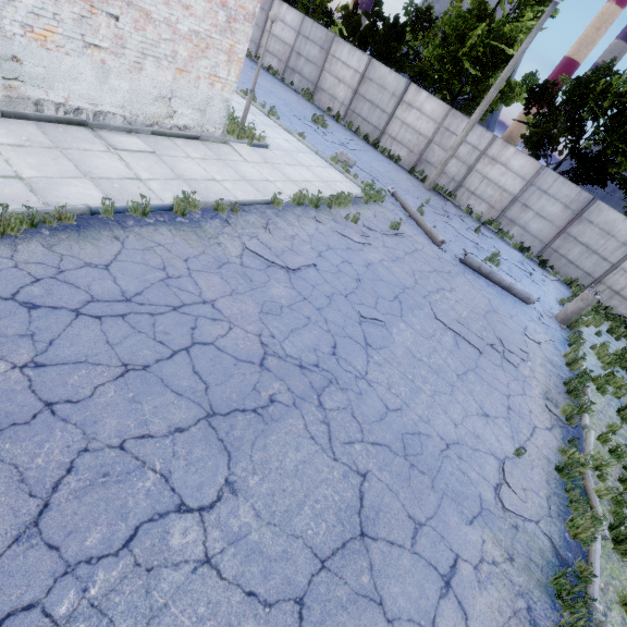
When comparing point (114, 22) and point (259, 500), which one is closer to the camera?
point (259, 500)

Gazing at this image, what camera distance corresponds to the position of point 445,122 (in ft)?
65.6

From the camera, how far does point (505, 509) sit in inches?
198

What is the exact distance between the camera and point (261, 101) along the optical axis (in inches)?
671

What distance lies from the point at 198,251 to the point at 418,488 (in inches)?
201

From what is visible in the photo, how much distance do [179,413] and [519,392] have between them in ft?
24.0

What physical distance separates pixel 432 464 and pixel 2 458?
196 inches

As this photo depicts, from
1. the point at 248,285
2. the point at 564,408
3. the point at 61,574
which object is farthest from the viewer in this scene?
the point at 564,408

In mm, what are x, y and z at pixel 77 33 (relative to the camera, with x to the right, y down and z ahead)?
(-4420, -5231, 6611)

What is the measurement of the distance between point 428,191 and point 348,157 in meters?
7.09

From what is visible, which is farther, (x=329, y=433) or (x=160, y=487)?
(x=329, y=433)

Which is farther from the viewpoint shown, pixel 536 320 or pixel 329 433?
pixel 536 320

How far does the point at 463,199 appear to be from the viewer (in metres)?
20.6

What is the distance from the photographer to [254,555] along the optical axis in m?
3.18

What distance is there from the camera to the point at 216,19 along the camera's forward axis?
327 inches

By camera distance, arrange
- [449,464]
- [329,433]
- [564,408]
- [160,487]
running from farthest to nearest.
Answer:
[564,408] → [449,464] → [329,433] → [160,487]

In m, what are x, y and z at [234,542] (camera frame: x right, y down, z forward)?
(-0.74, 2.15, 3.18)

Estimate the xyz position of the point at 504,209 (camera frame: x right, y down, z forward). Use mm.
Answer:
(10469, -5664, 19554)

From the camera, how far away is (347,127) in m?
22.4

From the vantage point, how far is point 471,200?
20363mm

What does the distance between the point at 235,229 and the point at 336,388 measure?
4.06 m

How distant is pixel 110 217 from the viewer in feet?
18.8

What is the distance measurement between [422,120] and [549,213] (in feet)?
28.5
